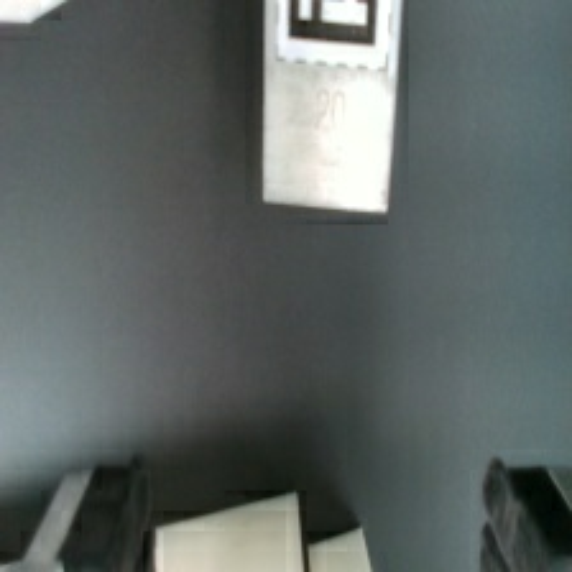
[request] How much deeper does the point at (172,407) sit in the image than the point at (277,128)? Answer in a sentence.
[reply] From the camera, the point at (172,407) is more distant than the point at (277,128) by 4.3 cm.
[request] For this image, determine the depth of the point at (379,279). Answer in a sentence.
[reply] The z-distance from the camera to the point at (379,279) is 13.4 cm.
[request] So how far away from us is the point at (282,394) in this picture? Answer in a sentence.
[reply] Measured from the camera, the point at (282,394) is 13.9 cm away.
